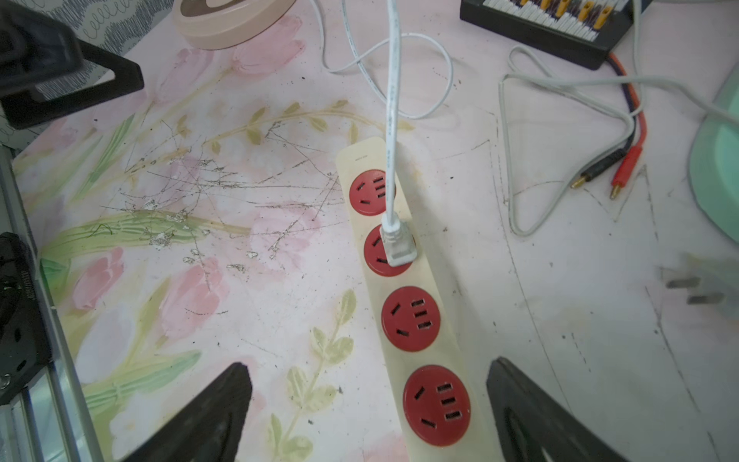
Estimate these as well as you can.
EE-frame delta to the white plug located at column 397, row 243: Right 1.9 cm, then up 0.7 cm, then forward 7.6 cm
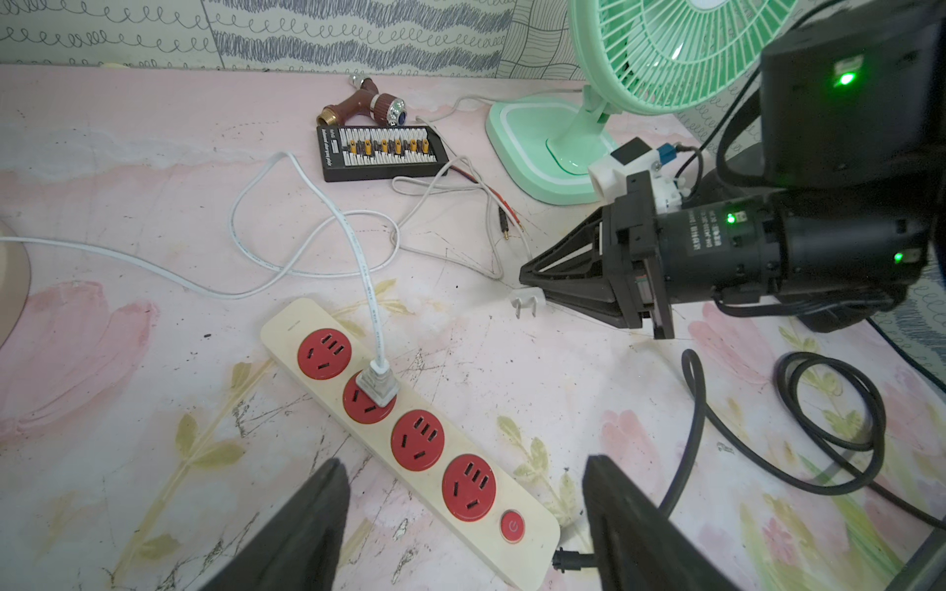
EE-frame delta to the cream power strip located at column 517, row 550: Right 3.2 cm, then down 14.8 cm, then forward 5.6 cm
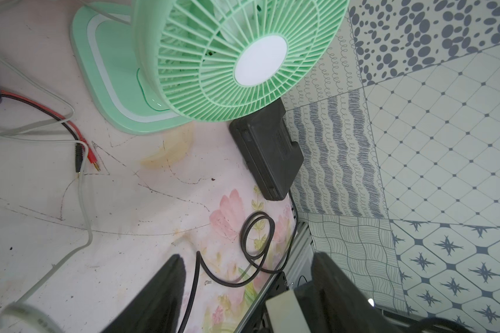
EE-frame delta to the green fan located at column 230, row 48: Left 1.6 cm, then up 8.6 cm, then forward 12.9 cm
